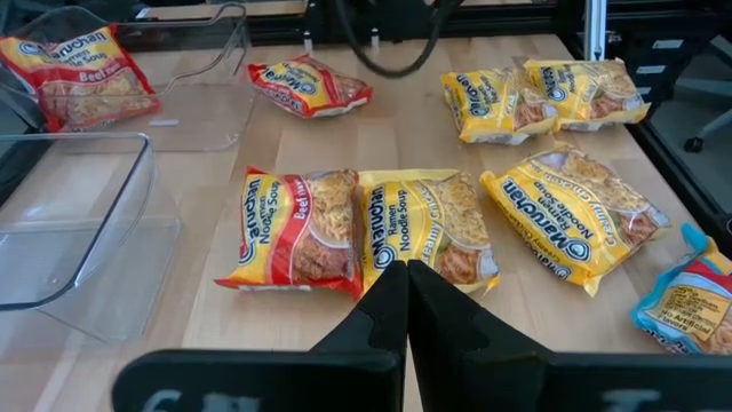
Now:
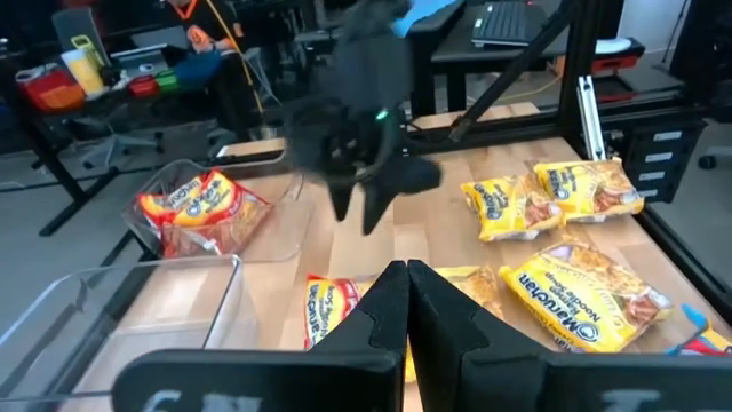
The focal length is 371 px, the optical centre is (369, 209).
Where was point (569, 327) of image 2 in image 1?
[557, 244]
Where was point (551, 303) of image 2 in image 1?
[539, 216]
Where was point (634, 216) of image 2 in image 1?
[628, 128]
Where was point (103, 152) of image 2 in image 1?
out of view
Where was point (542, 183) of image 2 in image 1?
[533, 82]
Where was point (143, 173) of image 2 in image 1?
hidden
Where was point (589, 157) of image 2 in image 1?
[586, 58]
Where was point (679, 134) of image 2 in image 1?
[680, 44]
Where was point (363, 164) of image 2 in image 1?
moved
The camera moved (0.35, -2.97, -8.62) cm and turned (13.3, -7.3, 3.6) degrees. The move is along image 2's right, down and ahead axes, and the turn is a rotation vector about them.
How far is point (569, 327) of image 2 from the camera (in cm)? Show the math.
In image 1: (557, 244)
Lens distortion: small
Corrected for the turn = (557, 244) rotated by (-13.3, 7.3, -3.6) degrees = (638, 326)
Disparity in x = 638 − 569 = 69 px
Pixels from centre = 638 − 369 = 269 px
Depth = (focal length × move right − pixels from centre × move ahead) / disparity = (371 × 0.35 − 269 × (-8.62)) / 69 = (129.85 − (-2318.78)) / 69 = 2448.63 / 69 = 35.5 cm
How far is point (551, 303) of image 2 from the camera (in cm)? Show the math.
In image 1: (539, 216)
Lens distortion: small
Corrected for the turn = (539, 216) rotated by (-13.3, 7.3, -3.6) degrees = (610, 294)
Disparity in x = 610 − 551 = 59 px
Pixels from centre = 610 − 369 = 241 px
Depth = (focal length × move right − pixels from centre × move ahead) / disparity = (371 × 0.35 − 241 × (-8.62)) / 59 = (129.85 − (-2077.42)) / 59 = 2207.27 / 59 = 37.4 cm
